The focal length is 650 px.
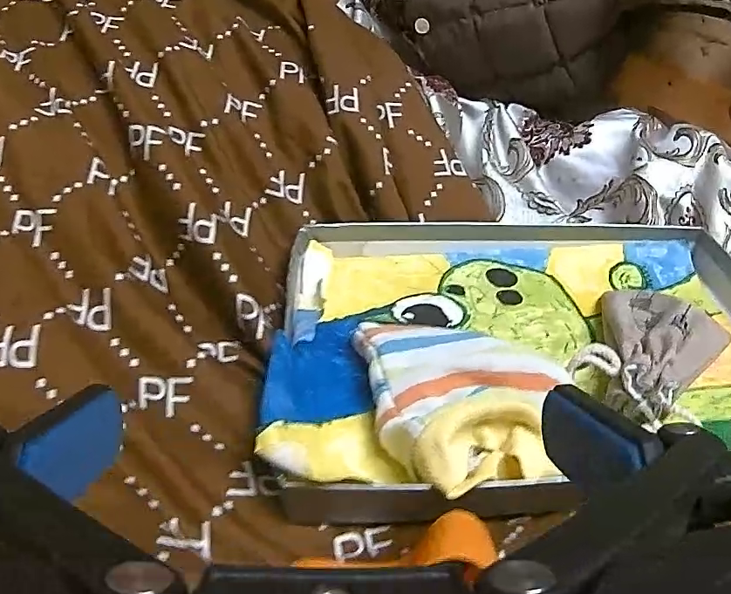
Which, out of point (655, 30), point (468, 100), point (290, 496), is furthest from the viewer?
point (468, 100)

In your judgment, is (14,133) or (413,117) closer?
(14,133)

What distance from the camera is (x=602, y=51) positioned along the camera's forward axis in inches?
28.99

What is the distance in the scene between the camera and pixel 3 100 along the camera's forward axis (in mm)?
435

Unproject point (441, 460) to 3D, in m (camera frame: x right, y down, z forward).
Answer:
(0.040, 0.085, 0.331)

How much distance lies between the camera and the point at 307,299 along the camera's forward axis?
0.482 meters

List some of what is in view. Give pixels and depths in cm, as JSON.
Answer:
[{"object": "frog drawing", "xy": [508, 304], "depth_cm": 50.6}, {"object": "tray", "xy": [508, 230], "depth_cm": 54.5}, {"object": "striped sock", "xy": [447, 409], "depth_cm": 34.4}]

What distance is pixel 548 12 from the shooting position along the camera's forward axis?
2.369 feet

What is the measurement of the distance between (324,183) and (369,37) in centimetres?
18.1

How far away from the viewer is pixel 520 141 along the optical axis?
72.7 cm

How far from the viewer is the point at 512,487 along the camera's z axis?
1.062 ft

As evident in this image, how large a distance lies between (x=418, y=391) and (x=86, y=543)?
316mm

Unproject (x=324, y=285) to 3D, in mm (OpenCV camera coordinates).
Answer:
(-29, -8, 472)

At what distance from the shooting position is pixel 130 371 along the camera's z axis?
0.383m

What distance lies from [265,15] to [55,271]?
0.360 m

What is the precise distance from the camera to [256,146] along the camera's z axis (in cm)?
54.0

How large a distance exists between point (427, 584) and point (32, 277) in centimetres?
38.4
